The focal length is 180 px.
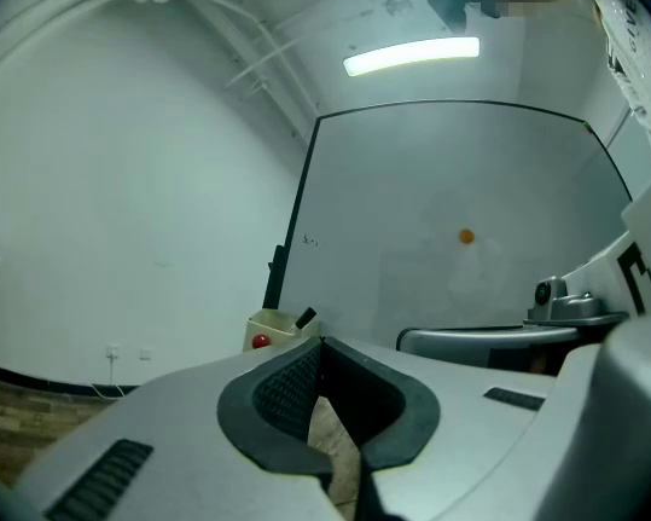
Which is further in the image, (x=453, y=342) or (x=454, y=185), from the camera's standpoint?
(x=454, y=185)

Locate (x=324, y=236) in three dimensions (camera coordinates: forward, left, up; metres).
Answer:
(0.460, 0.003, 0.062)

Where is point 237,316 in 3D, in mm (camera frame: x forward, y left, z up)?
(1657, 862, -556)

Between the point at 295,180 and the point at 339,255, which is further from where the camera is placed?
the point at 295,180

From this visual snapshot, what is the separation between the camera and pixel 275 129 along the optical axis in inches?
75.68

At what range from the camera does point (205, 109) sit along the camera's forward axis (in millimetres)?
1133

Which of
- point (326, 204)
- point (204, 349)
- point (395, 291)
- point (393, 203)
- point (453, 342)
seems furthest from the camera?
point (204, 349)

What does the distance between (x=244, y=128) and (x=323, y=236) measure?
1894 millimetres

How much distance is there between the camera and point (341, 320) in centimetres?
39.0

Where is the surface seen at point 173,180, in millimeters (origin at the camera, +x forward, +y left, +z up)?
(1064, 1158, 596)

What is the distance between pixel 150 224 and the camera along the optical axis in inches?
38.16

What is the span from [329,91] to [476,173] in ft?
7.635

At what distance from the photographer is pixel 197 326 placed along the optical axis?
4.332 ft

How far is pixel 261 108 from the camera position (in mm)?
1668

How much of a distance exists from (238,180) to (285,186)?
707 mm

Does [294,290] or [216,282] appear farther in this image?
[216,282]

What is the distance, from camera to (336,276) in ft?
1.382

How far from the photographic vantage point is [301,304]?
43.1 cm

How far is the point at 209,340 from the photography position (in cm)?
140.6

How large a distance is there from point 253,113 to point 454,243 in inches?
90.15

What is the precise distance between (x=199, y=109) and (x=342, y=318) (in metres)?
1.943

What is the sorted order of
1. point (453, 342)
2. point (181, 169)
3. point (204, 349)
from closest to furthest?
1. point (453, 342)
2. point (181, 169)
3. point (204, 349)

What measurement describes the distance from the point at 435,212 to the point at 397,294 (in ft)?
0.692
